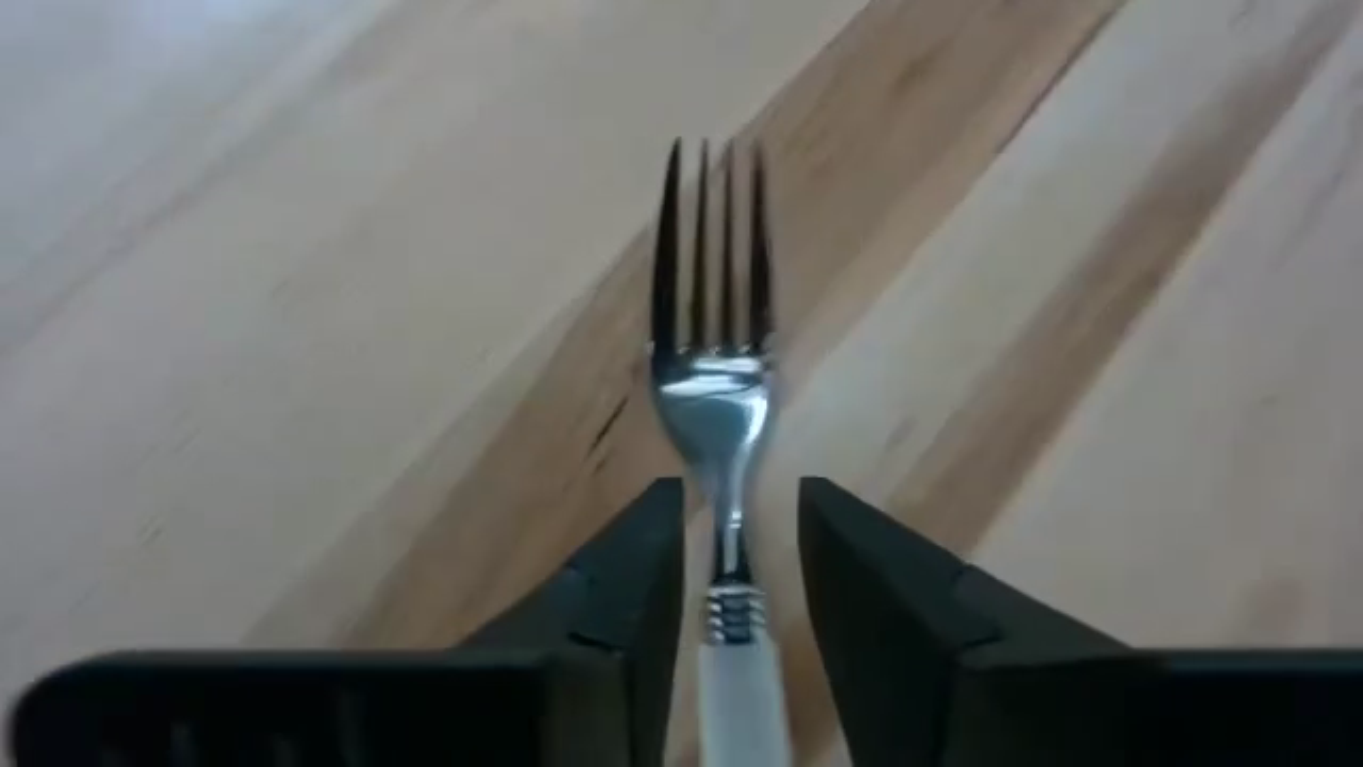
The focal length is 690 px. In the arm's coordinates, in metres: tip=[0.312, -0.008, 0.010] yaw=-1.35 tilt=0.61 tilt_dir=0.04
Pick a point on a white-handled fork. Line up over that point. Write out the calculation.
White-handled fork: at (714, 384)
Going straight down, the gripper lands at: (732, 516)
Gap right in the image ≈ -0.003 m
Gap up in the image ≈ 0.024 m
Image right, in the arm's axes = (cos(yaw), sin(yaw)) = (cos(-1.35), sin(-1.35)) = (0.219, -0.976)
Image up, in the arm's axes = (-sin(yaw), cos(yaw)) = (0.976, 0.219)
Move = gap right · image right + gap up · image up = -0.003 · (0.219, -0.976) + 0.024 · (0.976, 0.219) = (0.023, 0.008) m
New position = tip + move = (0.312, -0.008) + (0.023, 0.008) = (0.335, 0.000) m
Distance to move = √(0.023² + 0.008²) = 0.024 m
Lined up to begin with (within 0.02 m)? 0.024 ≥ 0.02, so no
